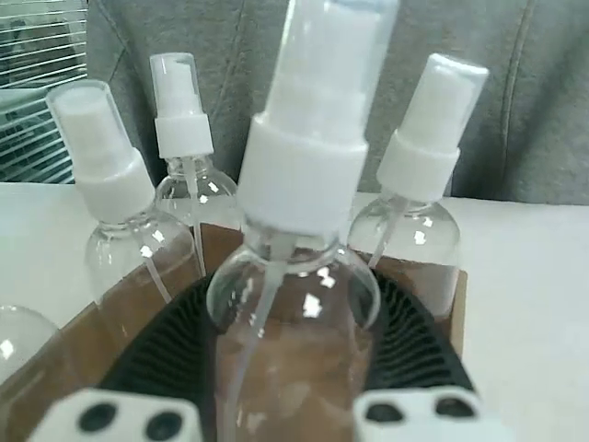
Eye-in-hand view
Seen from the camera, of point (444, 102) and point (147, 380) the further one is point (444, 102).
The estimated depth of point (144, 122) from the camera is 408 mm.
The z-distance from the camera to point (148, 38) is 345 mm.
